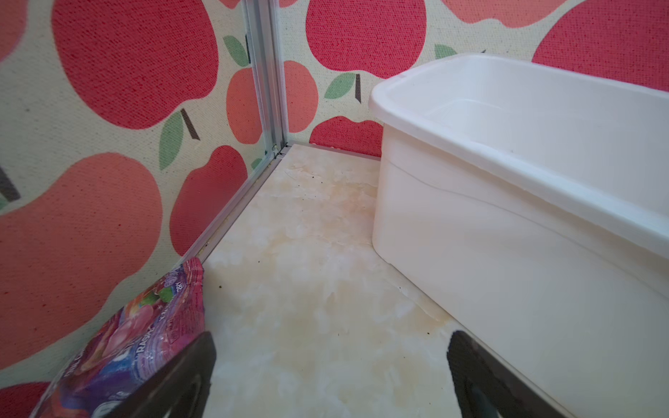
Q1. Which of the point at column 588, row 101 and the point at column 213, row 172 is at the front, depth-wise?
A1. point at column 588, row 101

Q2. Quick check: how far is the point at column 374, row 359 from the point at column 213, row 172, in meters? Number only.
A2. 0.325

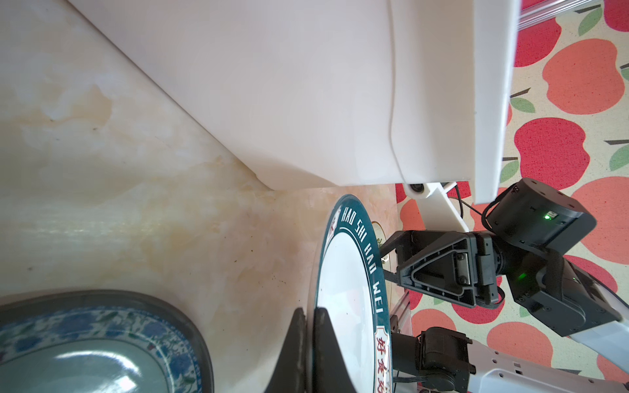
Q3. Which of the point at column 290, row 221 and the point at column 400, row 88 is at the front, depth-wise?
A3. point at column 400, row 88

Q4. Quick check: how far is the point at column 204, row 85 from the point at column 117, row 246, in meters? Number only.
A4. 0.098

